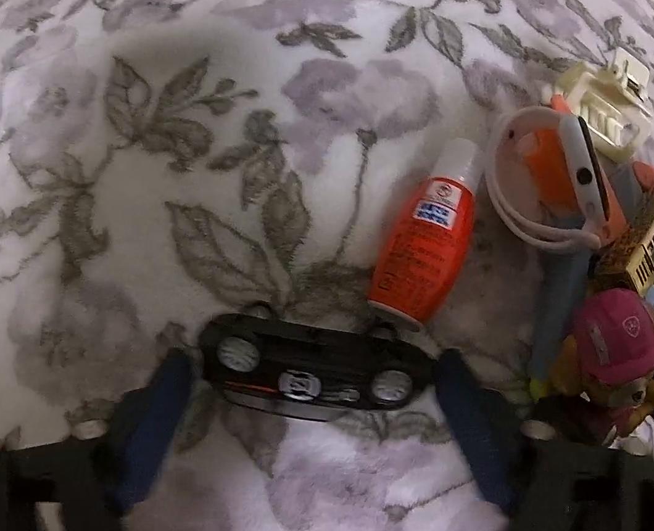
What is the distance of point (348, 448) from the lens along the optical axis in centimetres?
12.7

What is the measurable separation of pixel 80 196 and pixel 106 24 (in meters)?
0.116

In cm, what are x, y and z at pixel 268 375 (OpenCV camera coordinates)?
(-1.6, 3.1, 10.2)

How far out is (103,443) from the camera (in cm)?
6.6

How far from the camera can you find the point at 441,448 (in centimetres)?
12.8

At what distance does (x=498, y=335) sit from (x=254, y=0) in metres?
0.202

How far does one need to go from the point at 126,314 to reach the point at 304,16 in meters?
0.163

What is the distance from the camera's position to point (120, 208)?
0.461ft

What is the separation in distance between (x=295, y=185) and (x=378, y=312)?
59mm

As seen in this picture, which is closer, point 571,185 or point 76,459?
point 76,459

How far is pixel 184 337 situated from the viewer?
0.132 meters

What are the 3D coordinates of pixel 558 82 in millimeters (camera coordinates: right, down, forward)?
(127, -98, 161)

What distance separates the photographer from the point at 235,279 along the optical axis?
0.137 metres

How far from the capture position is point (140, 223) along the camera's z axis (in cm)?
14.0

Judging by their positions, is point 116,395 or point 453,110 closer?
point 116,395

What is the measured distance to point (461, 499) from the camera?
12.3 cm

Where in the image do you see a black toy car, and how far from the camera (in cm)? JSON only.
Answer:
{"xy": [311, 368], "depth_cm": 10.1}

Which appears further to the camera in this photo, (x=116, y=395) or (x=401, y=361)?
(x=116, y=395)
